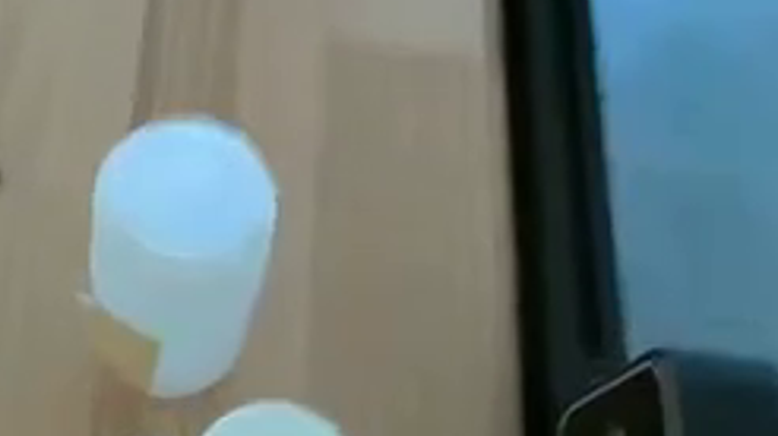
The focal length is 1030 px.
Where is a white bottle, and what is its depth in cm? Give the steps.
Pixel: (181, 184)
Edge pixels: (89, 251), (266, 262)
Size in the image = √((266 - 89)² + (262 - 251)²) = 177 px
Real size ≈ 3.2 cm
Depth = focal length · real size / size in the image = 1030 · 3.2 / 177 = 18.6 cm
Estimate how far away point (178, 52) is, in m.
0.265
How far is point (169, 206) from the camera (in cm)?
17.7
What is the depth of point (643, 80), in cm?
133.5
